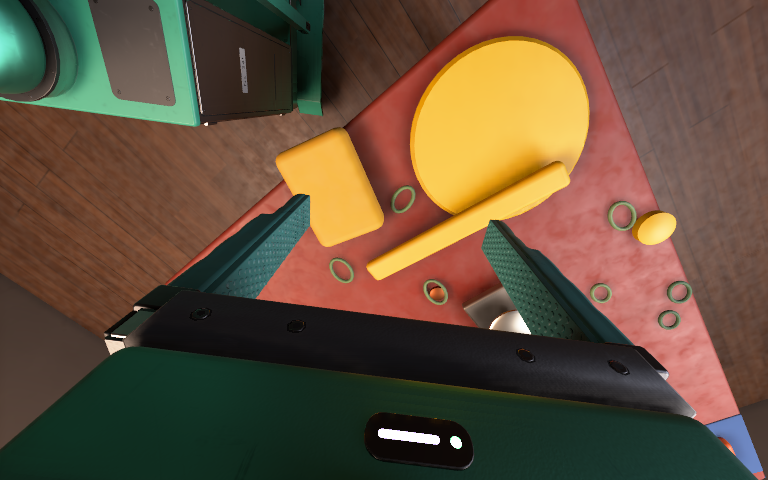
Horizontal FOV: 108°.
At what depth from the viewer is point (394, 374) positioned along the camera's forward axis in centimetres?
6.2

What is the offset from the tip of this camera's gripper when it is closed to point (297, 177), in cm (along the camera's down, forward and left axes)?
(-9.9, 29.8, 16.5)

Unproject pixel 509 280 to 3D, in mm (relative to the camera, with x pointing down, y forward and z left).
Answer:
(23, 161, -71)

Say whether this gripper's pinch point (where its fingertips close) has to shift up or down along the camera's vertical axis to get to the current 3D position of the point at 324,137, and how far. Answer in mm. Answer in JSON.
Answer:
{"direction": "up", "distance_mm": 160}

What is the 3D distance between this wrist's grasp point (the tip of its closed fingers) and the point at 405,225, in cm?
39.2

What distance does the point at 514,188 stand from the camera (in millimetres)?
503

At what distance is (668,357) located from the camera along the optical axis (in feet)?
2.399

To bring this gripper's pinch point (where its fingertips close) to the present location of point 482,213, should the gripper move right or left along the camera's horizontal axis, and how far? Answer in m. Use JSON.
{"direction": "right", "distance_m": 0.173}

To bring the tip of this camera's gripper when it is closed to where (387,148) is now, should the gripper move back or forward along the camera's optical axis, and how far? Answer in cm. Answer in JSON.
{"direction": "forward", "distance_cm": 32.4}

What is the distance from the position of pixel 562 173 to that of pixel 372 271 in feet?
1.306

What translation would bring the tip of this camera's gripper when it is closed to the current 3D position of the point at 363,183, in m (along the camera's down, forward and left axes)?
(-0.089, 0.304, 0.047)

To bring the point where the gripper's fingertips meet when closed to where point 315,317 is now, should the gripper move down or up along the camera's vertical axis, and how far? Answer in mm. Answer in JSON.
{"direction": "down", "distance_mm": 33}

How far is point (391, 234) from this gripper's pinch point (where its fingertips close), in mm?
400

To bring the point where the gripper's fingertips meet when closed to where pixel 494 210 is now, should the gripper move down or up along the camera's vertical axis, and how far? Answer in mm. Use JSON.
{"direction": "up", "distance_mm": 42}

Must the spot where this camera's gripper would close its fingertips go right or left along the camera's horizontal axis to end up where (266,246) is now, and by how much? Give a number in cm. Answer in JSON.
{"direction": "left", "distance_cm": 6.6}

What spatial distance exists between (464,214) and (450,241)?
61 mm

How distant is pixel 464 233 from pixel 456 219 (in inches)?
1.33

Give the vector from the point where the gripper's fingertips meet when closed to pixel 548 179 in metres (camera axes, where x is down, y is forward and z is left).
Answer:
(-0.091, 0.279, -0.272)

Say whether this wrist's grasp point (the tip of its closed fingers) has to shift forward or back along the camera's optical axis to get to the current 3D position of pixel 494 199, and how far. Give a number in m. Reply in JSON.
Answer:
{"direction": "forward", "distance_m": 0.308}

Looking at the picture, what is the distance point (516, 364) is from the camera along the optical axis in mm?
69
